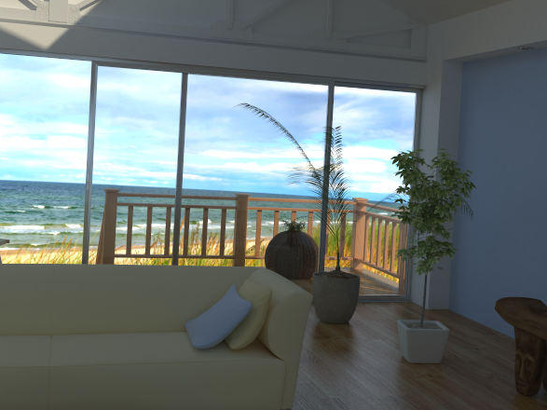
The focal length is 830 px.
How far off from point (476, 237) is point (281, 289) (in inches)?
122

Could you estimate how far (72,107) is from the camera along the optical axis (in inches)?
518

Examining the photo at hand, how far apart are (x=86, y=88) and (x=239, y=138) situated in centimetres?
672

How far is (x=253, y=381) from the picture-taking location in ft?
13.2

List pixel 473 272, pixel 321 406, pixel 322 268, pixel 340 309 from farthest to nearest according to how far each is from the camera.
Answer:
pixel 322 268 → pixel 473 272 → pixel 340 309 → pixel 321 406

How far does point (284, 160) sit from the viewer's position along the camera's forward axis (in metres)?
7.22

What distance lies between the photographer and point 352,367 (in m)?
5.21

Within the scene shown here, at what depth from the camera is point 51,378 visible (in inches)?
149

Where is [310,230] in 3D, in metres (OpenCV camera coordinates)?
(0.33, 0.23, 7.33)

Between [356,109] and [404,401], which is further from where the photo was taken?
[356,109]

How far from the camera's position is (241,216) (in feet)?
23.5

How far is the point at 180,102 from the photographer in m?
6.96

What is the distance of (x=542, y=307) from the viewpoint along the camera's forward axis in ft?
16.4

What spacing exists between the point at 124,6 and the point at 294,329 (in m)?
3.76

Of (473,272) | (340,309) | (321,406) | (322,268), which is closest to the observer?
(321,406)

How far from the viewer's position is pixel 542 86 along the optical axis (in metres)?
5.92

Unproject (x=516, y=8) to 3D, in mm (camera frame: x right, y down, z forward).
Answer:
(1791, -1447, 5923)

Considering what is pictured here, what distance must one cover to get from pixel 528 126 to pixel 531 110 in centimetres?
12

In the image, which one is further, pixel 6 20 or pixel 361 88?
pixel 361 88

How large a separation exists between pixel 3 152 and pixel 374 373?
9324 mm

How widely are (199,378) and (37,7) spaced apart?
3.86 meters

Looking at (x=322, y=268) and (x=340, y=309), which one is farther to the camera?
(x=322, y=268)

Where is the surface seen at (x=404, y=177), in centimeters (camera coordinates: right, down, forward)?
(85, -18, 528)
